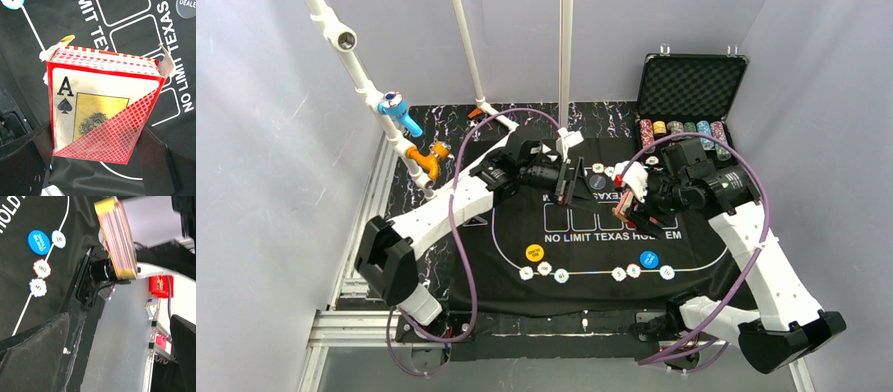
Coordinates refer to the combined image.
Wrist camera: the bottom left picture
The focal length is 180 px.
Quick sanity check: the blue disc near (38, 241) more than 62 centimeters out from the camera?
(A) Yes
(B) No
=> (B) No
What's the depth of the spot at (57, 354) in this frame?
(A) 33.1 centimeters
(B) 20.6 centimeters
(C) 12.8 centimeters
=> (C) 12.8 centimeters
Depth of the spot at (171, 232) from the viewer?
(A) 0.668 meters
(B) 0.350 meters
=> (A) 0.668 meters
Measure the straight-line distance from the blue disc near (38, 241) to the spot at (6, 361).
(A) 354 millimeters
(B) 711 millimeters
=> (A) 354 millimeters
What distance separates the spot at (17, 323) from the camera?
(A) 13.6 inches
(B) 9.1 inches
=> (A) 13.6 inches
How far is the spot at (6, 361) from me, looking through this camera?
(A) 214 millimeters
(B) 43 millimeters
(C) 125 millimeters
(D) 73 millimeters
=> (D) 73 millimeters
